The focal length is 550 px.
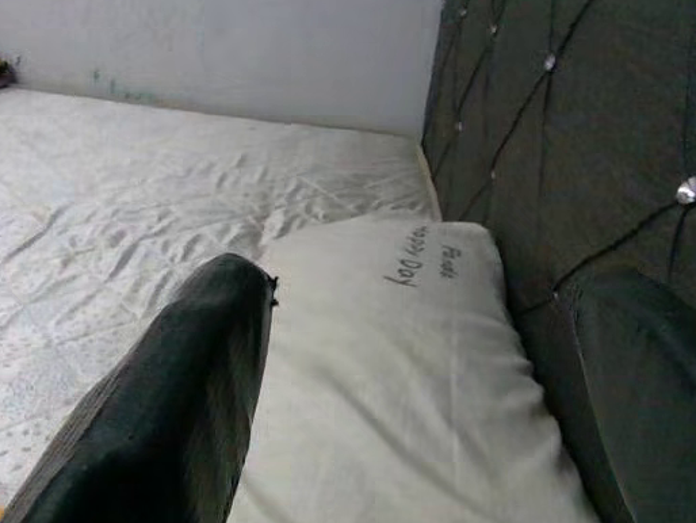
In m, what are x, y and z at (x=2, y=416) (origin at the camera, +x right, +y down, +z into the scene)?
(-0.345, 0.155, 0.571)

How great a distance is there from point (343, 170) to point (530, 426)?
0.88 m

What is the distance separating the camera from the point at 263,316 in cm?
9.7

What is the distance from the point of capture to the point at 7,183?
1.00 m

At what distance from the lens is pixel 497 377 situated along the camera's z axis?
1.452 feet

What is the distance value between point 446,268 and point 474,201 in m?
0.30

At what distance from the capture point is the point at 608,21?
455 millimetres

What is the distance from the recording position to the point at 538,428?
412 millimetres

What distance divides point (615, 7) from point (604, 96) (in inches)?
2.90

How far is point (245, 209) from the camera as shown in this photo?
1.01m

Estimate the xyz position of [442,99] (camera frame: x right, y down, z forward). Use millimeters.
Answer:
(206, -353, 1193)

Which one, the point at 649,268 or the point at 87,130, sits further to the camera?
the point at 87,130

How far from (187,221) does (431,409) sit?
0.67m

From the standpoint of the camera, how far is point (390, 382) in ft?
1.34

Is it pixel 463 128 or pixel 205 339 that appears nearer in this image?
pixel 205 339

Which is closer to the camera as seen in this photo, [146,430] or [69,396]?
[146,430]

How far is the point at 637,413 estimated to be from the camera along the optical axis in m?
0.08

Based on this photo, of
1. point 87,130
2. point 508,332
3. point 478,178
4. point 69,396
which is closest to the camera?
point 508,332

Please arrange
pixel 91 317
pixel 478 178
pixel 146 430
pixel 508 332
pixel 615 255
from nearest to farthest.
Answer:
1. pixel 146 430
2. pixel 615 255
3. pixel 508 332
4. pixel 91 317
5. pixel 478 178

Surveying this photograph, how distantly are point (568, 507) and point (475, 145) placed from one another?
2.031ft

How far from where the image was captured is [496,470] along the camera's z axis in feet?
1.18

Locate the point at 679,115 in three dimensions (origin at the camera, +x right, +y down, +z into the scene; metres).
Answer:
(0.216, -0.095, 0.348)
